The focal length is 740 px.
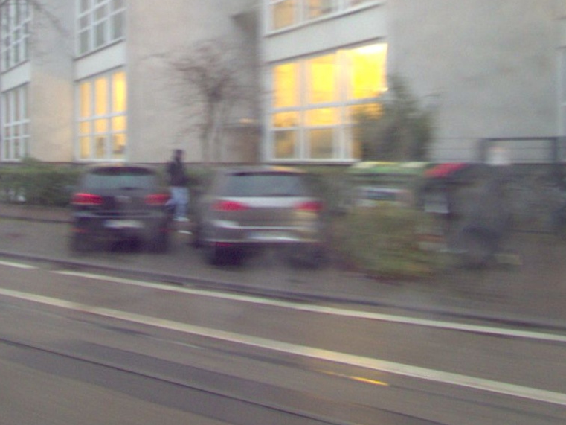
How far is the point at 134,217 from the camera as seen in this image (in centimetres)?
1179

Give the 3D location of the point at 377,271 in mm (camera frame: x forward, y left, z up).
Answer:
(10255, -1187, -728)

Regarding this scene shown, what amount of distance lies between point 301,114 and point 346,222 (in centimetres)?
825

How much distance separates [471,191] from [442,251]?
1738 millimetres

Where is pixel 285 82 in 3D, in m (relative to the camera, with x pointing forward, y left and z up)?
(22.51, -0.04, 3.82)

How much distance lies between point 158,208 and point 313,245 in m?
2.87

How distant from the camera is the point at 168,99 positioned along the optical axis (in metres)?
22.4

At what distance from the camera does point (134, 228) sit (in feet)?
38.7

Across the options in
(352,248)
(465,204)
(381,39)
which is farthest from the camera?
(381,39)

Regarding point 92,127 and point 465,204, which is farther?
point 92,127

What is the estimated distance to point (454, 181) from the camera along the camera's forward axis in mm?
10501

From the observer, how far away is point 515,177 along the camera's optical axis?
34.2ft

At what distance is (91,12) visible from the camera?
80.9 feet

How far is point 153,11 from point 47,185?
20.0 ft

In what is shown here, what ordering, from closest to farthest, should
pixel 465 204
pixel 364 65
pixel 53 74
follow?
pixel 465 204 < pixel 364 65 < pixel 53 74

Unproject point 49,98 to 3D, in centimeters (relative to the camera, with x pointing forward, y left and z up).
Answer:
(2569, 841, 395)

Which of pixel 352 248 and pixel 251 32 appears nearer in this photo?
pixel 352 248

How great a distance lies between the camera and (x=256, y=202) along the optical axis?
1054 centimetres

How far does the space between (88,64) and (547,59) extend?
14112 mm

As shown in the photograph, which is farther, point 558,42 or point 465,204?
point 558,42

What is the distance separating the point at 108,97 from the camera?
76.9ft

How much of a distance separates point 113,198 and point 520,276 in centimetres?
595

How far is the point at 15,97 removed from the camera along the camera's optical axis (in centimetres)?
2840
